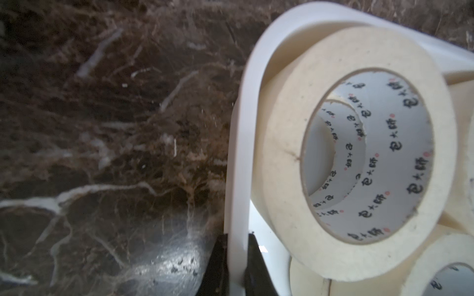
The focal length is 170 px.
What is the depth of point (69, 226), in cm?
11.1
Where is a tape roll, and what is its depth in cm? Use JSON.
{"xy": [377, 215], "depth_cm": 9.8}
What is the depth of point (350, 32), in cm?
7.7
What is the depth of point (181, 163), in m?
0.131
